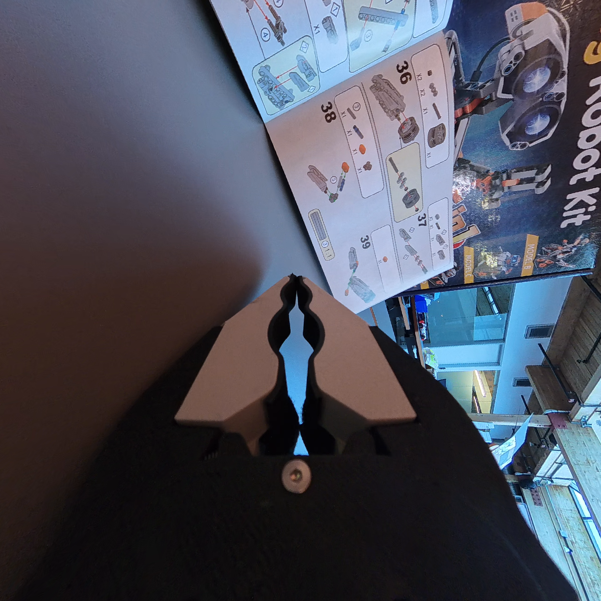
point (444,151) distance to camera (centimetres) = 19
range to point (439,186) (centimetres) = 20
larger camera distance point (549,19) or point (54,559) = point (549,19)
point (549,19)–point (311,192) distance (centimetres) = 16
